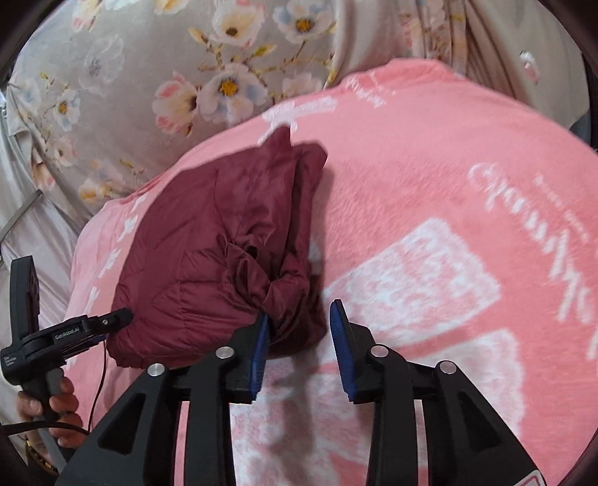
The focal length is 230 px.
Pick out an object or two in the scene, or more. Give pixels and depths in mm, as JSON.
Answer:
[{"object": "pink blanket", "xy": [448, 187], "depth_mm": 187}, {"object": "jacket", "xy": [209, 269], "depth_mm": 162}]

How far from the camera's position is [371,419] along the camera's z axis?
10.3 cm

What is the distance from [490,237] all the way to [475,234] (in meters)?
0.014

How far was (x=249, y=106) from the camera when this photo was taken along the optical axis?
0.634m

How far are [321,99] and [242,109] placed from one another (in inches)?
10.23

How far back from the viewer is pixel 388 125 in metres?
0.326

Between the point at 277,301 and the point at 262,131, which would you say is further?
the point at 262,131

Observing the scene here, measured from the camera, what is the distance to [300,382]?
0.450 ft

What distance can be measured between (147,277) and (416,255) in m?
0.248

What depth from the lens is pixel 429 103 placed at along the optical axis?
13.23 inches

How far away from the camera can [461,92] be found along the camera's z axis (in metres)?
0.335

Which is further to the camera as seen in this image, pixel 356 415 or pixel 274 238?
pixel 274 238

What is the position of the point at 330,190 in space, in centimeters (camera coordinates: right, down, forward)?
(3.4, -7.0, 26.0)

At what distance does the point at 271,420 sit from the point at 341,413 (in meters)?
0.049

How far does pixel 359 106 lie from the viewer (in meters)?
0.434

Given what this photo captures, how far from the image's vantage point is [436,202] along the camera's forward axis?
18.2 cm

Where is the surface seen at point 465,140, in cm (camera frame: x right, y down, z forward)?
(21.9, -14.7, 22.5)

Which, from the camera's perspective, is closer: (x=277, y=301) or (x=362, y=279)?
(x=277, y=301)
